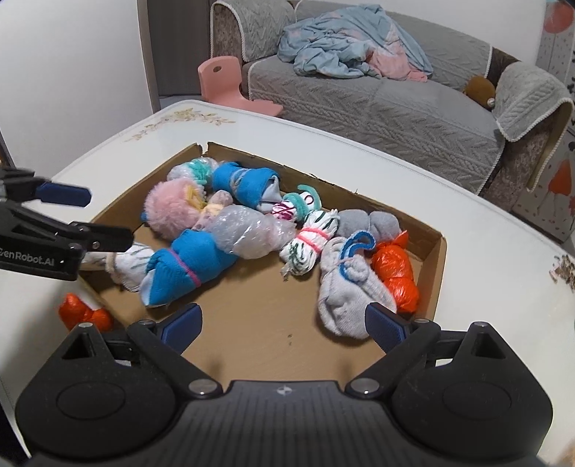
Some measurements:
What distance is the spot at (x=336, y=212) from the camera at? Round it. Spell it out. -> Twenty-six centimetres
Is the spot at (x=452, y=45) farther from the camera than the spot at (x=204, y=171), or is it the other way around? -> The spot at (x=452, y=45)
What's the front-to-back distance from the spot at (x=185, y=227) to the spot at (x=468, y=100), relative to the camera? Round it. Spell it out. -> Seventy-four centimetres
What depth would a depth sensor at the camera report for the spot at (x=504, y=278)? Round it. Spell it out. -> Twenty-seven centimetres
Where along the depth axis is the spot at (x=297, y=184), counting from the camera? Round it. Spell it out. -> Thirty-one centimetres
